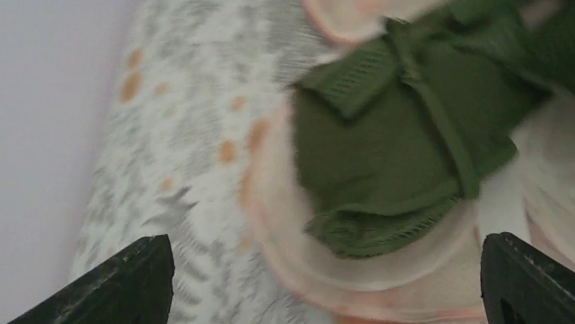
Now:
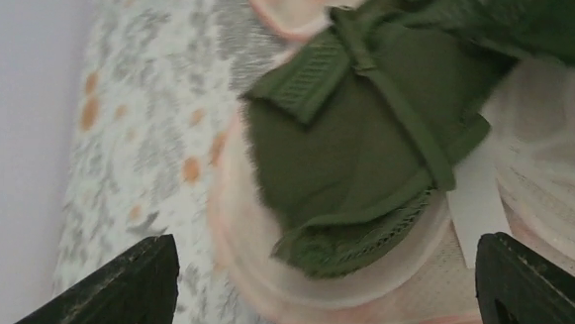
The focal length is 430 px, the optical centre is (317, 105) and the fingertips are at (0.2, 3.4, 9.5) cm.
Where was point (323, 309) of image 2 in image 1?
[346, 289]
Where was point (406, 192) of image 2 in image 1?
[433, 196]
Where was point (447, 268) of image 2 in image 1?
[466, 267]
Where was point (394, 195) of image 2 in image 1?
[422, 196]
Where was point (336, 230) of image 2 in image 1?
[365, 218]
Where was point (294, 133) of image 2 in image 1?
[334, 126]
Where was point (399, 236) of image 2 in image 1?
[422, 232]
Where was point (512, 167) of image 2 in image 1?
[537, 185]
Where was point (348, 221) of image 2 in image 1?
[377, 212]
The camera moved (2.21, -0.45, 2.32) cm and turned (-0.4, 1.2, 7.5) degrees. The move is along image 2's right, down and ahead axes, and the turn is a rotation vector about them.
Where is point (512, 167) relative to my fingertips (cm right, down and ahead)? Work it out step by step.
In image 1: (537, 185)
Lens distortion: small
Corrected for the turn = (537, 185) rotated by (0.4, -1.2, -7.5) degrees = (534, 153)
Disparity in x = 534 - 512 = 22 px
Pixels from centre = 534 - 317 = 217 px
Depth = (focal length · move right - pixels from centre · move ahead) / disparity = (430 · 2.21 - 217 · 2.32) / 22 = (950.3 - 503.44) / 22 = 446.86 / 22 = 20.3 cm
Right of the camera = (x - centre x) · depth / focal length = (512 - 317) · 20.3 / 430 = 9.2 cm
Down from the camera = (y - centre y) · depth / focal length = (167 - 105) · 20.3 / 430 = 2.9 cm
From the fingertips = (right, down, depth) - fingertips = (9.2, 2.9, 20.3) - (0.2, 3.4, 9.5) = (9.0, -0.5, 10.8) cm
If I closed now, would that point be between the fingertips? no
